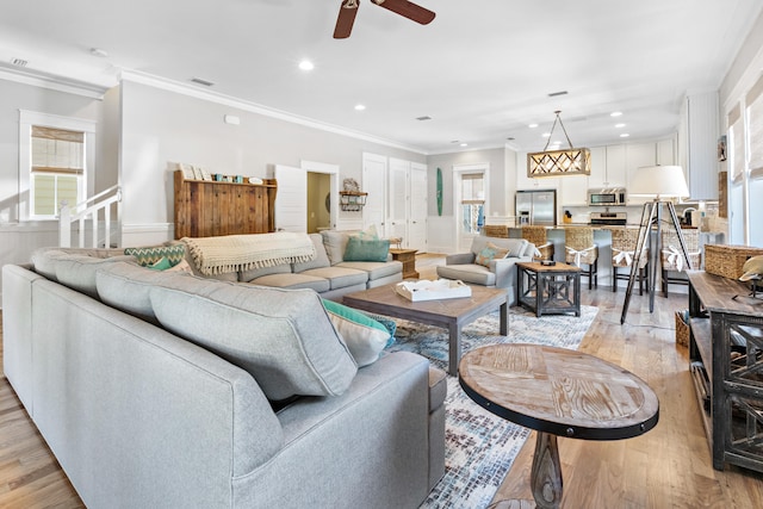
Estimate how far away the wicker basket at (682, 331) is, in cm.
330.2
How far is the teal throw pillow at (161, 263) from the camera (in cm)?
284.1
